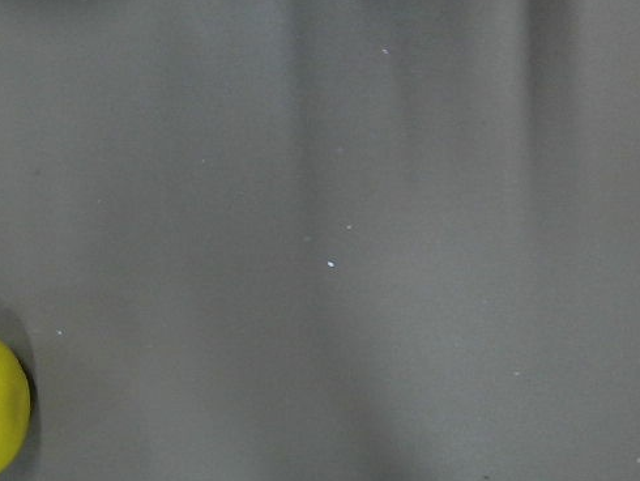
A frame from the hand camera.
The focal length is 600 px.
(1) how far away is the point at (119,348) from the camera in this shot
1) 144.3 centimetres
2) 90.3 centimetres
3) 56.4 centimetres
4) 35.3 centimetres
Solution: 4)
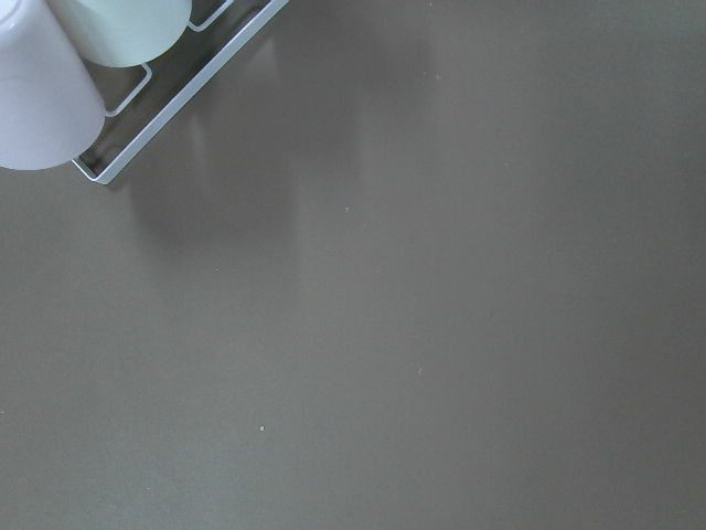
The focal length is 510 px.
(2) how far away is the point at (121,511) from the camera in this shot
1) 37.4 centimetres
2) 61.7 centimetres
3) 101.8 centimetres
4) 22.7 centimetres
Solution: 1)
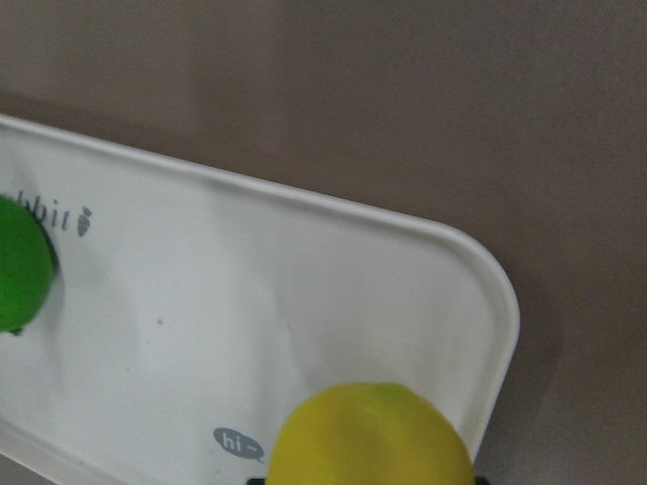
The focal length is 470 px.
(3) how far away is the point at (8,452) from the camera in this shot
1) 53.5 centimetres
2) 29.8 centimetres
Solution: 2)
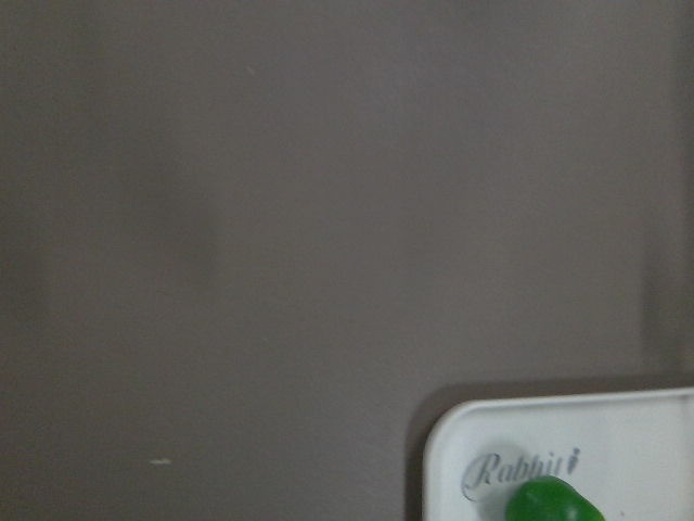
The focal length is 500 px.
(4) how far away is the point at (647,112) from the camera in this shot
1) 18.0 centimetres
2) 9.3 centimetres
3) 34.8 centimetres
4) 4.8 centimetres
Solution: 3)
